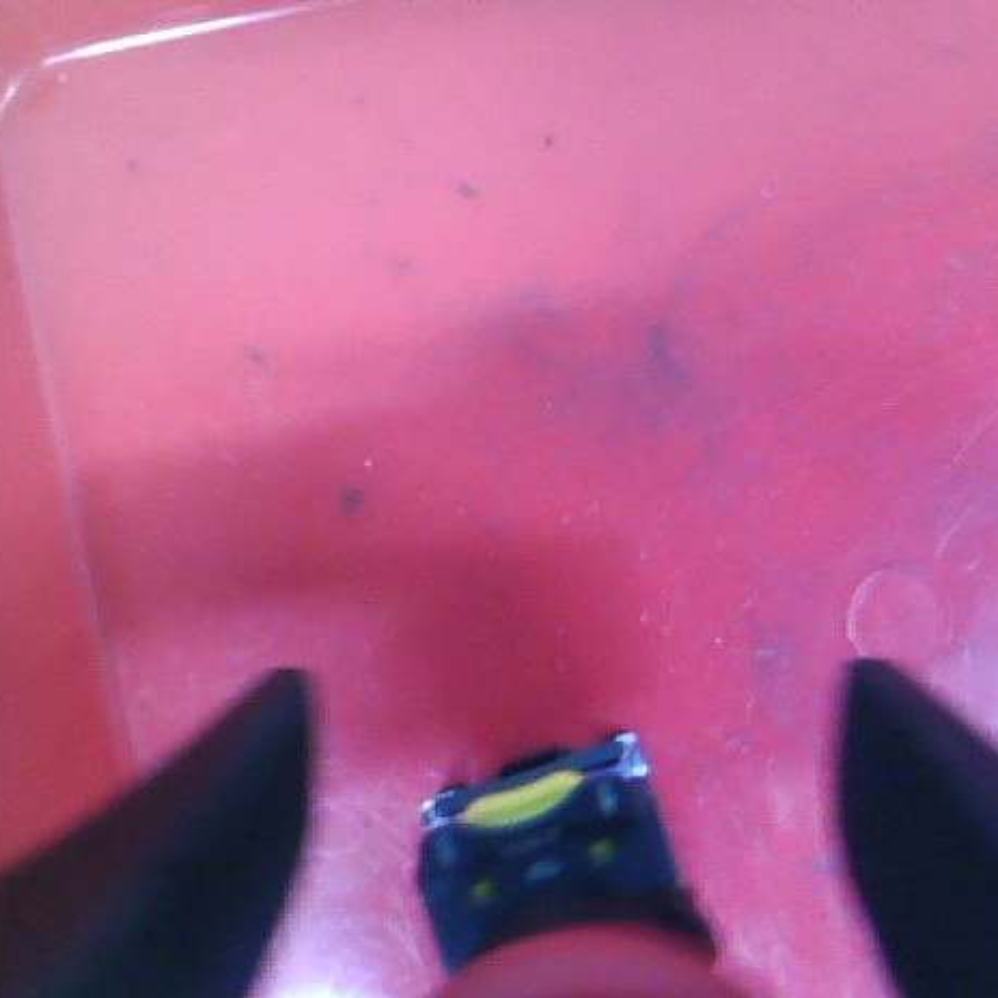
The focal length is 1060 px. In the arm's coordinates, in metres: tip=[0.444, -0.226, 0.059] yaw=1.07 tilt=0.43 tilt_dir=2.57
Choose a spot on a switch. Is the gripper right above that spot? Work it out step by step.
Switch: pixel (555, 852)
Spot straight below the gripper: (568, 676)
Error right in the image ~ -0.002 m
Error up in the image ~ -0.023 m
Image right, in the arm's axes = (cos(yaw), sin(yaw)) = (cos(1.07), sin(1.07)) = (0.480, 0.877)
Image up, in the arm's axes = (-sin(yaw), cos(yaw)) = (-0.877, 0.480)
Move = error right * image right + error up * image up = -0.002 * (0.480, 0.877) + (-0.023) * (-0.877, 0.480) = (0.019, -0.013) m
Goal = tip + move = (0.444, -0.226) + (0.019, -0.013) = (0.463, -0.239) m
Distance to move = sqrt(0.019**2 + (-0.013)**2) = 0.023 m
Lined up (within 0.02 m)? 0.023 >= 0.02, so no
